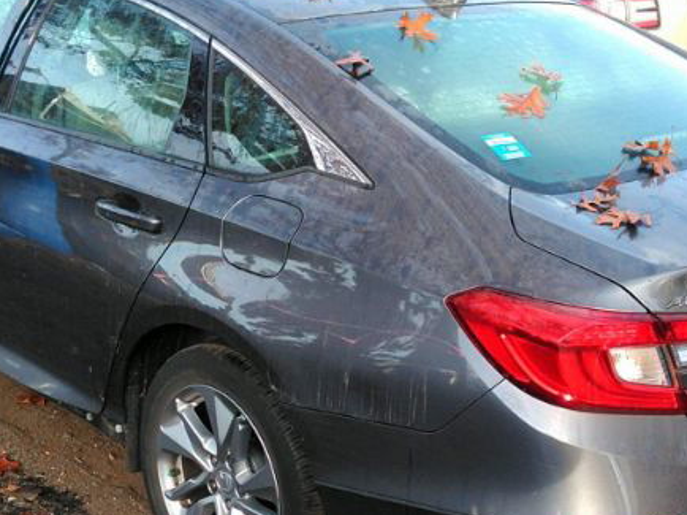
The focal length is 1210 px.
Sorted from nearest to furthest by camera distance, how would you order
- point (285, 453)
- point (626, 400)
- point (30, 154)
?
point (626, 400) < point (285, 453) < point (30, 154)

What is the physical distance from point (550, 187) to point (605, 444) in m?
0.67

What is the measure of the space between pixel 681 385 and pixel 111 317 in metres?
1.66

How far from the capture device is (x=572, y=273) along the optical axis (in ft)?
8.36

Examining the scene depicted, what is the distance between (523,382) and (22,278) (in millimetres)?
1885

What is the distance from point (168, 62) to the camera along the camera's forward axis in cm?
350

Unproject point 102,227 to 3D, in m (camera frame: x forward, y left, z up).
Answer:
(3.47, 0.69, 0.08)

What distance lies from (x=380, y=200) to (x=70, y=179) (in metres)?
1.15

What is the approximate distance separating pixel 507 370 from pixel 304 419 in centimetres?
58

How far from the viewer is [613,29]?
398 centimetres

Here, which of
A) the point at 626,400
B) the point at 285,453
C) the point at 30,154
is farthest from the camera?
the point at 30,154

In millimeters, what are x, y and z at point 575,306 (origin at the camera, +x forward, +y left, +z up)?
(2503, -479, -103)

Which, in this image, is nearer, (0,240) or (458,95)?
(458,95)

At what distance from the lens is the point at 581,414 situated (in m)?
2.51

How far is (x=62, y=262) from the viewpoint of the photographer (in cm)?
361

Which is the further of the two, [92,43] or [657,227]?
[92,43]

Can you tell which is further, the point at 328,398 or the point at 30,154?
the point at 30,154

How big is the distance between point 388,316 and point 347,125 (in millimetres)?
550

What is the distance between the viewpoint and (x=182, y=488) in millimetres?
3393

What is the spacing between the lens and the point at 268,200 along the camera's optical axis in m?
3.07

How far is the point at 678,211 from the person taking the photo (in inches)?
110

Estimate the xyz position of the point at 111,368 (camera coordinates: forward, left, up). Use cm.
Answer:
(354, 68, -33)

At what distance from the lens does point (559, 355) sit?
8.23 feet
